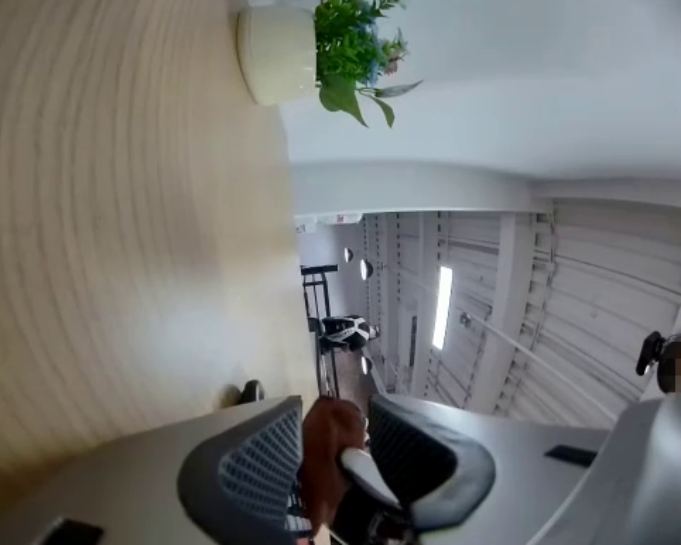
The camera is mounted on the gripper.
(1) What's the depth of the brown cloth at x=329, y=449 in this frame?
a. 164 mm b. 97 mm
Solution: a. 164 mm
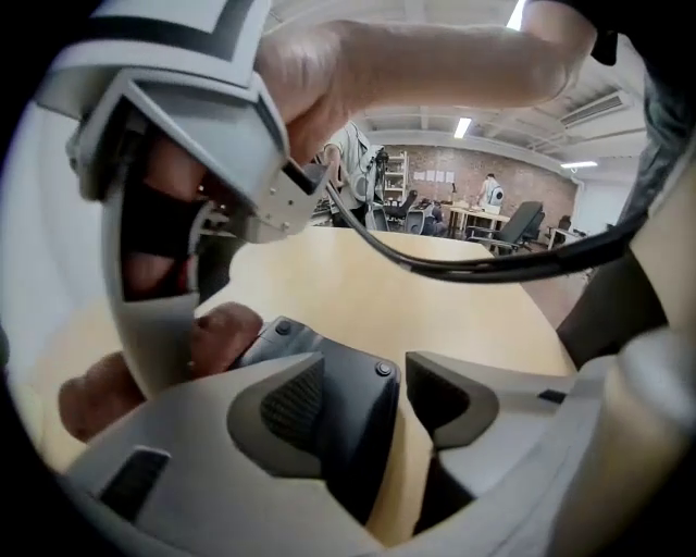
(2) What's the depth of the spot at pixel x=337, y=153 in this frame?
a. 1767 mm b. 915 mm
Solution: b. 915 mm
